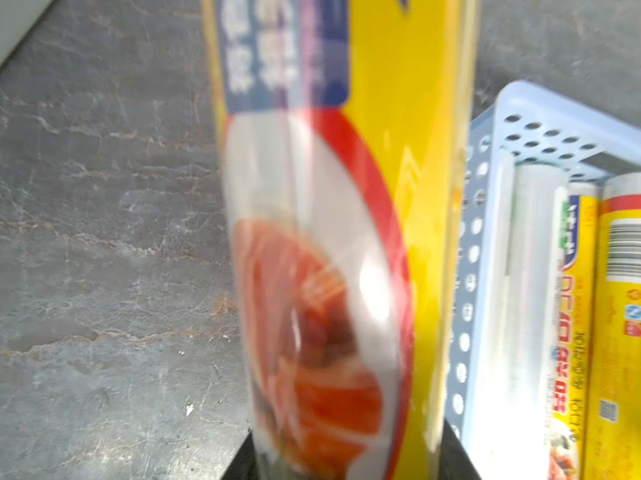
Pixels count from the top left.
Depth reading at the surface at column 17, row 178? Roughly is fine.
About 8 inches.

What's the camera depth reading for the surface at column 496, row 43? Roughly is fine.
About 11 inches.

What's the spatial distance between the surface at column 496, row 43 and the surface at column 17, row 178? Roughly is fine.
About 14 inches.

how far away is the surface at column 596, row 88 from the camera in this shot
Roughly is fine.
About 12 inches.

